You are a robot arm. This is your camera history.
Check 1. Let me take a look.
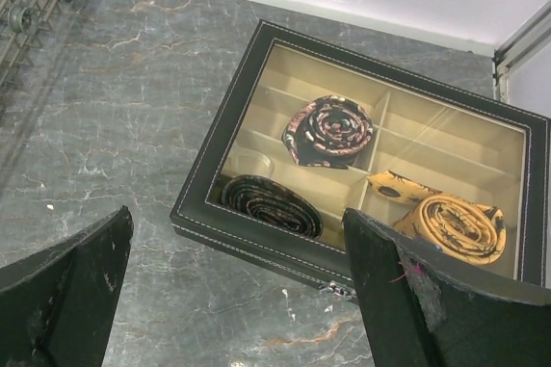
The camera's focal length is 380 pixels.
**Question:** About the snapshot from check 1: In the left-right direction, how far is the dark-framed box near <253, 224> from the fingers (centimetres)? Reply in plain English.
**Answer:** With respect to the gripper tips, the lateral displacement of the dark-framed box near <253, 224> is 1.3 cm to the right.

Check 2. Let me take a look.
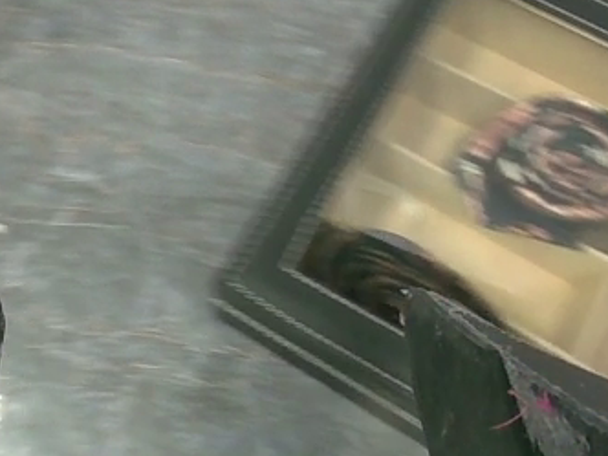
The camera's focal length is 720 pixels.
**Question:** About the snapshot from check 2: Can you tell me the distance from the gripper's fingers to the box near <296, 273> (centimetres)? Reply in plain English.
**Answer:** From the end effector fingertips to the box near <296, 273> it is 18.5 cm.

